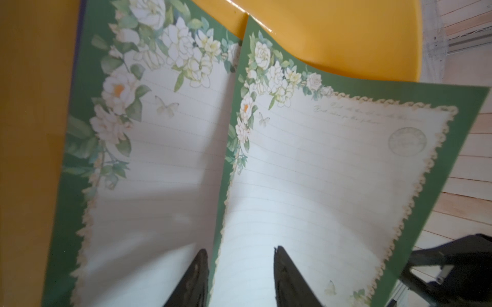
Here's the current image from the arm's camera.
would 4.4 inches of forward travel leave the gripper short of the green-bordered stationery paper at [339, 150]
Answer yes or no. no
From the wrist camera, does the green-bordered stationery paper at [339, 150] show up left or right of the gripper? right
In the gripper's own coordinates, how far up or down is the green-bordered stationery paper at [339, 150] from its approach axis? up 1.3 inches
